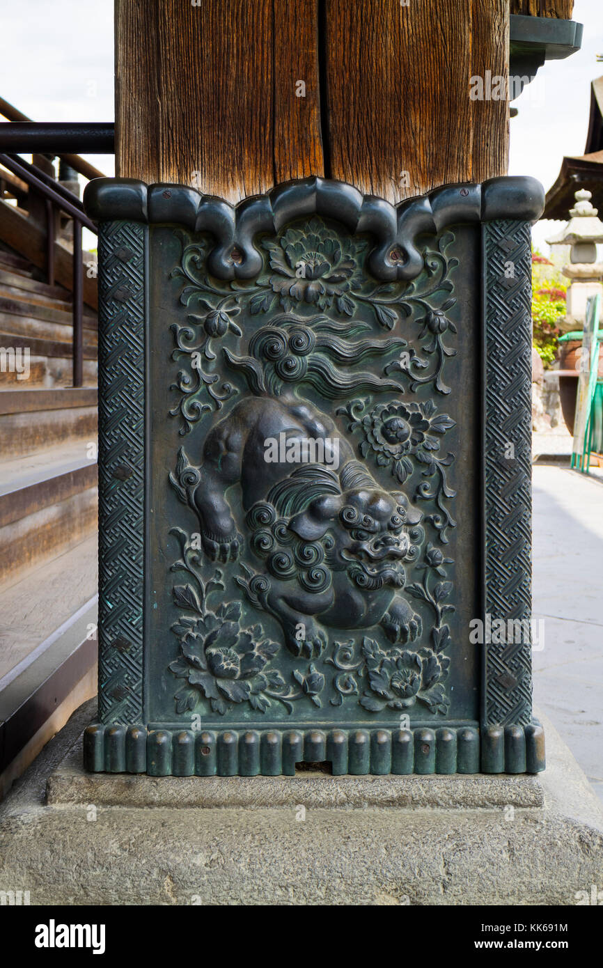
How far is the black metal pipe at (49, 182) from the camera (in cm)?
386.9
